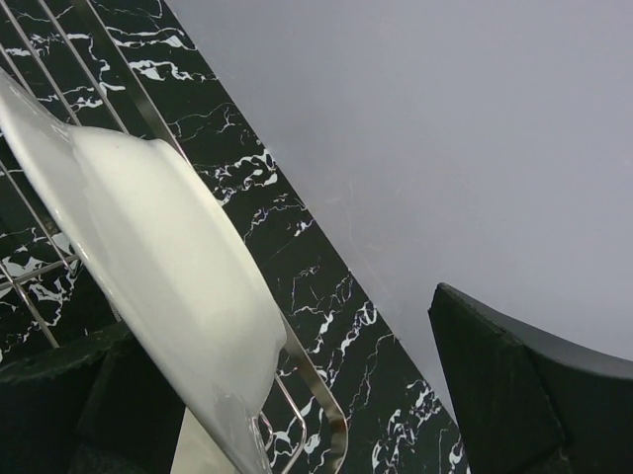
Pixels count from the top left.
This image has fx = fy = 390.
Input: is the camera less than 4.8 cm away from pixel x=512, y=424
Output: No
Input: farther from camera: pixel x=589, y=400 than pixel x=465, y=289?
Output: No
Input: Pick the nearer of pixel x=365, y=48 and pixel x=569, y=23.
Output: Pixel x=569, y=23
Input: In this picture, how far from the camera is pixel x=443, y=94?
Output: 33.5 cm
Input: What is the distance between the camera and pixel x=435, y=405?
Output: 49.9 cm
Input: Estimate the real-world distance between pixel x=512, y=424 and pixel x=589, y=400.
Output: 2.9 cm
